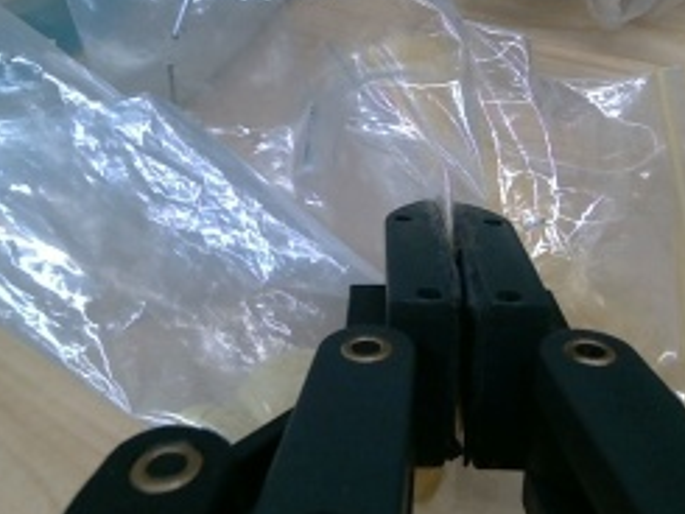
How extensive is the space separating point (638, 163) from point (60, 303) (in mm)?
160

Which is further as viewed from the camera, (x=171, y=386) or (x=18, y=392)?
(x=18, y=392)

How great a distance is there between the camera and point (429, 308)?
80mm

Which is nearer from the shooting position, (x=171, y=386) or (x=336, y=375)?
(x=336, y=375)

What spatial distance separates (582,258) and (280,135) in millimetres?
96

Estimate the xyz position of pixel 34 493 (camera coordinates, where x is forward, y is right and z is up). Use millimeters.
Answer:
(156, -74, -57)

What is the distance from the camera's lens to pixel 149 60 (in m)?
0.200

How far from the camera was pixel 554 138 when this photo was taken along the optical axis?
17.5 centimetres

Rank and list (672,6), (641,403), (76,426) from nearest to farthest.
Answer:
(641,403) < (76,426) < (672,6)

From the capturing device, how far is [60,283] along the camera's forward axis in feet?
0.521

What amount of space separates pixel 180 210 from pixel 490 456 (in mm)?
112

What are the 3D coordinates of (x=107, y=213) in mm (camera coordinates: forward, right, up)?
(168, -62, 12)

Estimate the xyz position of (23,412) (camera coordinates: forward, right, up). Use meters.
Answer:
(0.167, -0.083, -0.040)

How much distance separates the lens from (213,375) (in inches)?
5.68

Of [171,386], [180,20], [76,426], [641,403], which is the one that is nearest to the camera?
[641,403]

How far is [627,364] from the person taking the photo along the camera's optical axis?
69 mm

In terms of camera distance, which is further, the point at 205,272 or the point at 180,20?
the point at 180,20

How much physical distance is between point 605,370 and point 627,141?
0.126 meters

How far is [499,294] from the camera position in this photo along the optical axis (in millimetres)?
81

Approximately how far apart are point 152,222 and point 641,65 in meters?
0.178

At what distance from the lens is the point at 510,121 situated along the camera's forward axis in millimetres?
176

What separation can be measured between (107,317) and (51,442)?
37 millimetres

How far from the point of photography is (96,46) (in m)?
0.198
